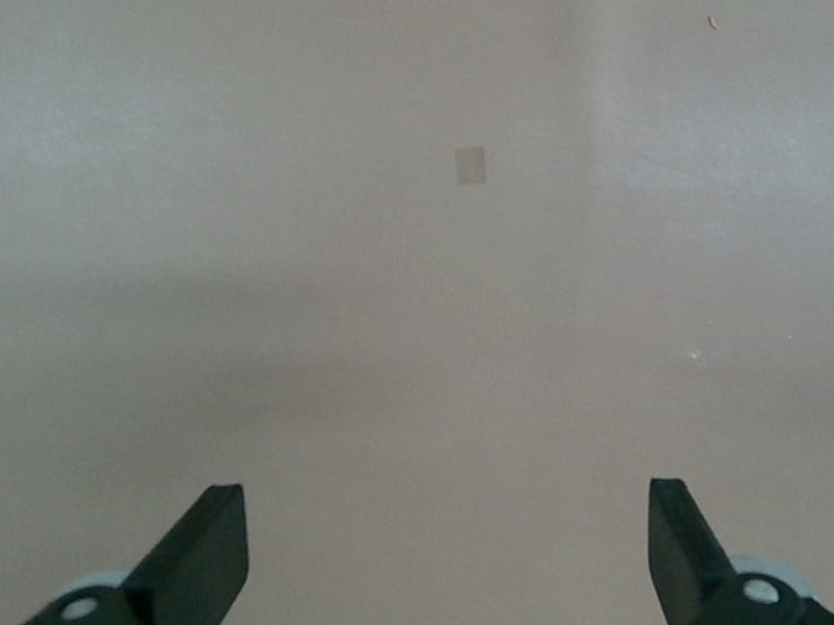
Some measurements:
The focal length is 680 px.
[request] How far does the arm still need to advance before the fingertips are even with the small pale scrap at column 467, row 158?
a. 15.7 in b. 30.4 in
[reply] a
[request] To aim straight at the small pale scrap at column 467, row 158, how far up or down in the gripper's own frame should the gripper travel?
a. down by 3.6 in b. up by 3.6 in
[reply] b
